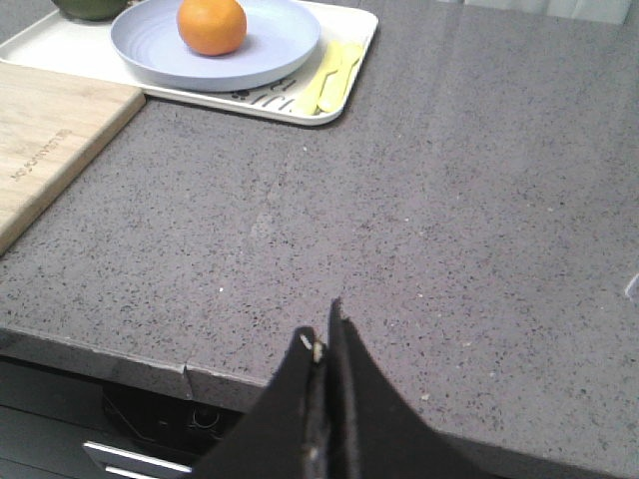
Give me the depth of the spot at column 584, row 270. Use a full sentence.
Measured from the camera, the spot at column 584, row 270 is 35.3 centimeters away.
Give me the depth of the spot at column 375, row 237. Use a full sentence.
Measured from the camera, the spot at column 375, row 237 is 36.8 centimeters away.
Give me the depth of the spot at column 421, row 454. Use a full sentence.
Measured from the camera, the spot at column 421, row 454 is 6.5 centimeters away.
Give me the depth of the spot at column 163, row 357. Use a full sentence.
Measured from the camera, the spot at column 163, row 357 is 29.3 centimeters away.
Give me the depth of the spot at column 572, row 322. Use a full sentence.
Measured from the camera, the spot at column 572, row 322 is 32.2 centimeters away.
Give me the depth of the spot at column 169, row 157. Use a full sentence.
Measured from the camera, the spot at column 169, row 157 is 42.6 centimeters away.
